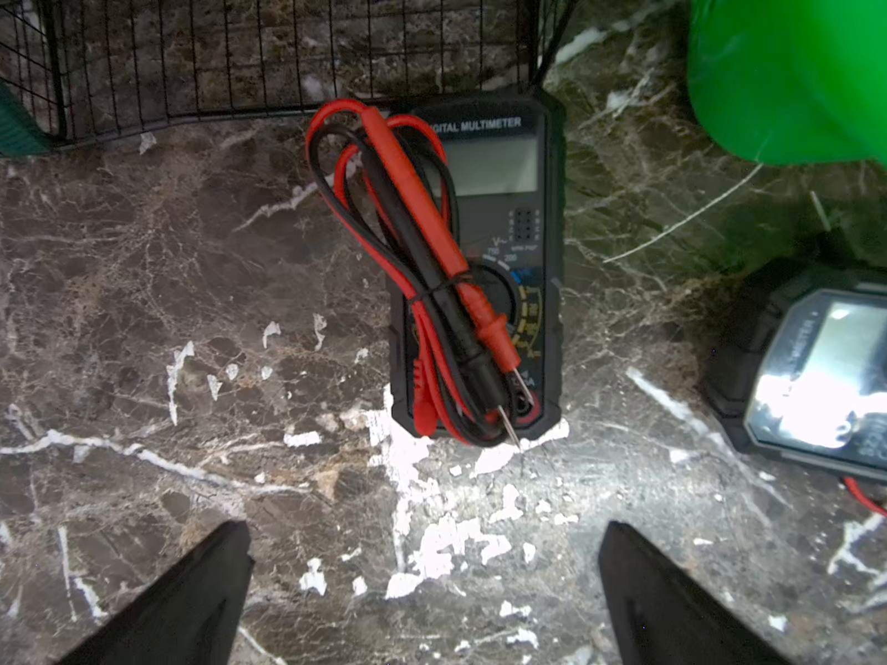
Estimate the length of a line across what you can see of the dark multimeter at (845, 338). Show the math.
True size ≈ 6.3 cm
Edge pixels: (831, 471), (853, 265)
Size in pixels = √((853 - 831)² + (471 - 265)²) = 207 px
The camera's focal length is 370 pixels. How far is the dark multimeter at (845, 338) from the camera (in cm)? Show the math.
Distance = focal length × true size / size in pixels = 370 × 6.3 / 207 = 11.3 cm
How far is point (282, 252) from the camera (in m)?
0.173
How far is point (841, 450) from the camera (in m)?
0.121
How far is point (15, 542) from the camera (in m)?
0.213
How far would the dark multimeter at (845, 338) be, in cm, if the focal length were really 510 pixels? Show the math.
Distance = focal length × true size / size in pixels = 510 × 6.3 / 207 = 15.5 cm
